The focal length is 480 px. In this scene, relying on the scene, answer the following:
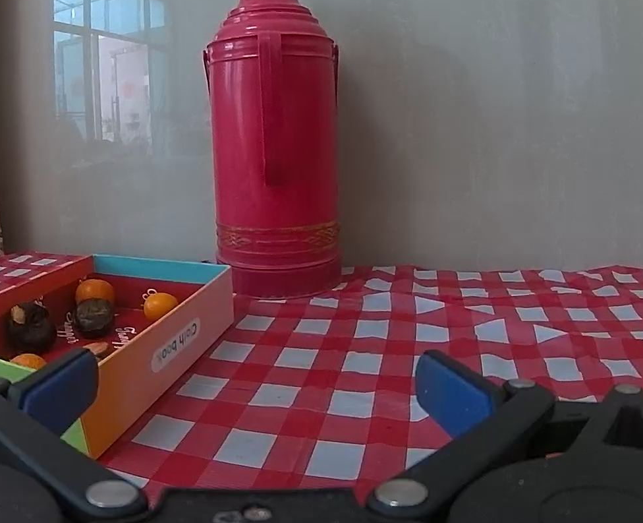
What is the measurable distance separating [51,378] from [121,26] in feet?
2.291

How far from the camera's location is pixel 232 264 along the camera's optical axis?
0.532 metres

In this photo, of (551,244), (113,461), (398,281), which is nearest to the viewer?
(113,461)

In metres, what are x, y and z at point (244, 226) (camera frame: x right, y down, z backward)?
(-0.081, -0.037, -0.517)

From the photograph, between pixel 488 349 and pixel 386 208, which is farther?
pixel 386 208

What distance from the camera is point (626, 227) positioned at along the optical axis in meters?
0.576

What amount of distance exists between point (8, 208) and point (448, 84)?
0.753 m

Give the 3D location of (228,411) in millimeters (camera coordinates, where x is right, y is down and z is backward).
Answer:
(-60, 101, -316)

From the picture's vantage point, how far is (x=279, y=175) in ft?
1.603

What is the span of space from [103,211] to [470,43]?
59.0cm

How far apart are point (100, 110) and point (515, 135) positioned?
0.598 metres

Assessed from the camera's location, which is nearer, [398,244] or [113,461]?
[113,461]

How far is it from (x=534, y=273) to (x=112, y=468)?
1.700 ft

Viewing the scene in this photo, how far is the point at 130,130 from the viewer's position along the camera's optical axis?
2.210 ft

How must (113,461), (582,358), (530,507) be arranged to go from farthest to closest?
(582,358) > (113,461) > (530,507)

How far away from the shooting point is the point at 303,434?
29.2 cm

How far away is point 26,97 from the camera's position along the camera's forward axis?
693 millimetres

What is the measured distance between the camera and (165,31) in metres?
0.626

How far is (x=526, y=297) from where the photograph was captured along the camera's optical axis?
19.69 inches

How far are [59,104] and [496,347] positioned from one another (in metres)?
0.715

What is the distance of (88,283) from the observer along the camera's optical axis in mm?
439

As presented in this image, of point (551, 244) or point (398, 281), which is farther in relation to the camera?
point (551, 244)

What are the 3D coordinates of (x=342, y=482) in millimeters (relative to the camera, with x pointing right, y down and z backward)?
(14, 119, -248)
